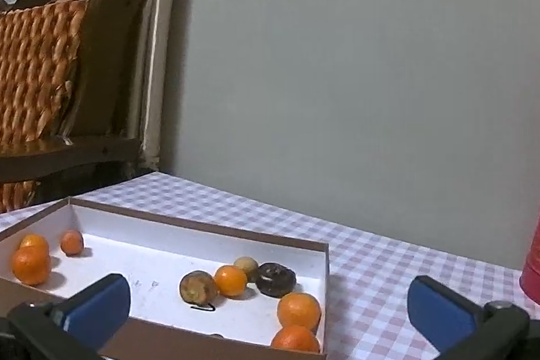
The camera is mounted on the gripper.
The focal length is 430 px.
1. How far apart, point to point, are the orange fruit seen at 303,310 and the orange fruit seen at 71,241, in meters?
0.27
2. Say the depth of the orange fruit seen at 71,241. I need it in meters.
0.44
